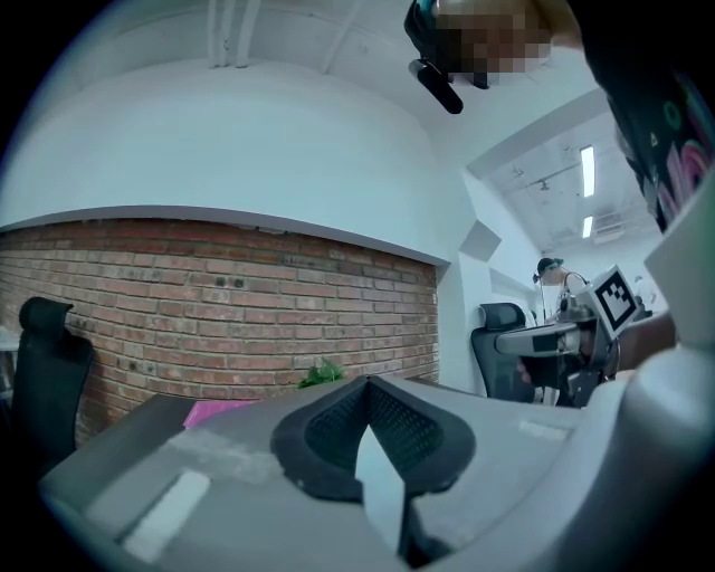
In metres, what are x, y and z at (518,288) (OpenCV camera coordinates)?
(1.977, -0.040, 1.677)

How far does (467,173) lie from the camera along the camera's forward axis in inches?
35.33

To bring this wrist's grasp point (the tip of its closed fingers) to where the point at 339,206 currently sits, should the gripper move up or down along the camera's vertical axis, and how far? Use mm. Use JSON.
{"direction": "up", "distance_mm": 397}

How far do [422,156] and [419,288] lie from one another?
1.001 metres

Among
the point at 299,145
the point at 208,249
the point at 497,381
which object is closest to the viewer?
the point at 208,249

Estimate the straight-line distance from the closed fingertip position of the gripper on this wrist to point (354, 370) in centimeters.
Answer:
65.1

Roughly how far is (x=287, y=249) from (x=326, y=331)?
0.371m

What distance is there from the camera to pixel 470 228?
31.90 inches

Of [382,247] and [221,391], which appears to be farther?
[382,247]

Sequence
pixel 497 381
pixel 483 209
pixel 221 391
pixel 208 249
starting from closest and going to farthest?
pixel 221 391, pixel 208 249, pixel 497 381, pixel 483 209

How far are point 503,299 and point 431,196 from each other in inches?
53.42

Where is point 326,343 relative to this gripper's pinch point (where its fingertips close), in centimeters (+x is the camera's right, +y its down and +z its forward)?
(-15.5, 15.7, 54.8)

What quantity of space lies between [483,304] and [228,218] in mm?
1281

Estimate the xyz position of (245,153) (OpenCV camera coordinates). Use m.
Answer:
(-0.458, -0.540, 0.463)

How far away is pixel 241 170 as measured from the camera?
45.5 cm

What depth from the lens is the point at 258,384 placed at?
0.511 metres

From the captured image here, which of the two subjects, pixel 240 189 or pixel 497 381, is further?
pixel 497 381

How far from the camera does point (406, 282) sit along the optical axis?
2.963 ft

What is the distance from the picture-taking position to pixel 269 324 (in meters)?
0.570

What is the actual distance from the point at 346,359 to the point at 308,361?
16.1 centimetres

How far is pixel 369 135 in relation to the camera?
2.587 ft

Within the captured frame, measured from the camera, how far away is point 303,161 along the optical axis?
574mm

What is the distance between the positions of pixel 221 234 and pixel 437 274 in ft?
3.732

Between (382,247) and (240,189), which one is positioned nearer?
(240,189)

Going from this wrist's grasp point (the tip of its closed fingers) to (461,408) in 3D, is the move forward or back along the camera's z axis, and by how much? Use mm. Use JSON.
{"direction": "back", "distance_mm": 50}

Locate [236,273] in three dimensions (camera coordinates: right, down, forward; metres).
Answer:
(-0.470, -0.070, 0.536)

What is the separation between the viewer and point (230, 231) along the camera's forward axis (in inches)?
21.15
